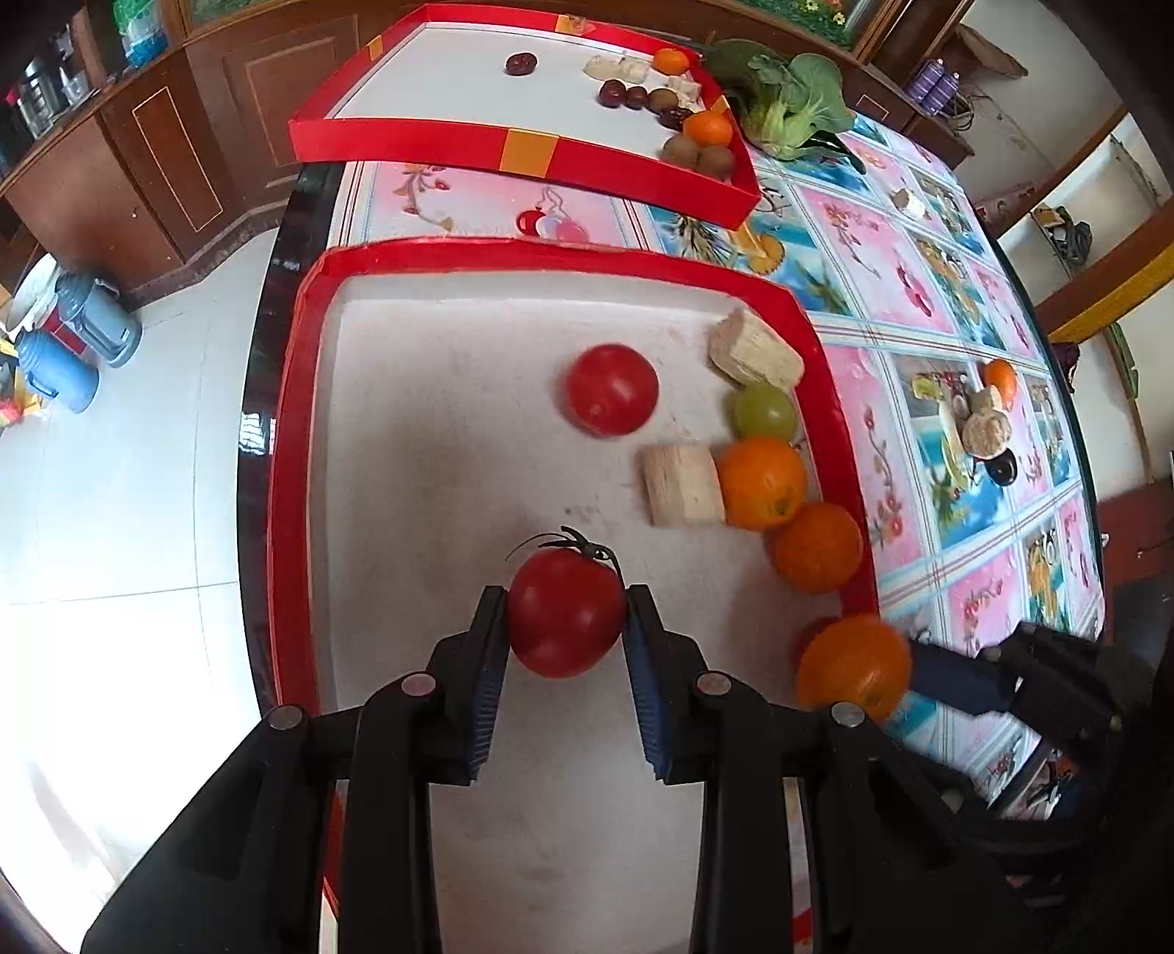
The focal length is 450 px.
<question>Do you know how wide the red tomato seen at [613, 389] is? Answer in m. A rough figure will do.</question>
<answer>roughly 0.03 metres</answer>
<question>Next: the red tomato seen at [613, 389] or the green fruit seen at [764, 412], which is closer to the camera?</question>
<answer>the red tomato</answer>
<question>Calculate the distance from the red tomato seen at [613, 389] to the green fruit seen at [764, 412]. Answer in m. A rough figure will do.</question>
<answer>roughly 0.07 metres</answer>
